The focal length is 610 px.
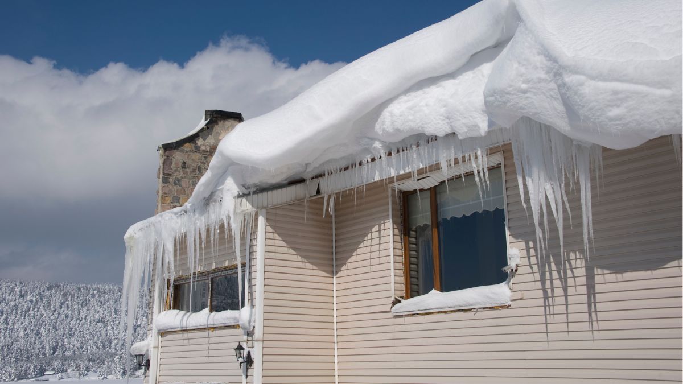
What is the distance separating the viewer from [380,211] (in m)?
7.16

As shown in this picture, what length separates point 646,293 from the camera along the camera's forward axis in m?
4.88

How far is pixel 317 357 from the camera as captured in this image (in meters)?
7.16

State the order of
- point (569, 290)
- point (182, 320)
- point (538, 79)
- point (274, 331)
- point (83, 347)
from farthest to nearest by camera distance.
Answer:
point (83, 347), point (182, 320), point (274, 331), point (569, 290), point (538, 79)

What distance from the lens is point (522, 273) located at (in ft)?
18.6

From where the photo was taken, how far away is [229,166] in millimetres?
7395

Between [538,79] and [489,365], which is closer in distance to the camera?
[538,79]

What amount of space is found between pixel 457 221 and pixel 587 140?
7.43ft

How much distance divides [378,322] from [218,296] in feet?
8.20

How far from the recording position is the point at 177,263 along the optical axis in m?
9.25

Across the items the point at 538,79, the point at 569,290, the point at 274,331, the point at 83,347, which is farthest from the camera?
the point at 83,347

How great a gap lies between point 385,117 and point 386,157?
502 millimetres

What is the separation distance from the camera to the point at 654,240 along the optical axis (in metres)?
4.92

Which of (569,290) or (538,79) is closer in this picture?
(538,79)

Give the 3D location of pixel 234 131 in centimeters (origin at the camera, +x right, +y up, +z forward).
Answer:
(-127, 73, 732)

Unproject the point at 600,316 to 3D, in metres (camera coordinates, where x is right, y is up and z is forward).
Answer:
(2.15, -1.03, 5.10)

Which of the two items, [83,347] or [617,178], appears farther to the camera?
[83,347]

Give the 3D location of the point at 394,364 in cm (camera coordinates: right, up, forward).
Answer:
(57, -187, 664)

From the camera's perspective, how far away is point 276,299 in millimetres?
7070

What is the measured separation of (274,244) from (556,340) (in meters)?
3.35

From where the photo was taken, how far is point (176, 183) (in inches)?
460

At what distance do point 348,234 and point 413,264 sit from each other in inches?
38.6

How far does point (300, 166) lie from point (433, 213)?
163 centimetres
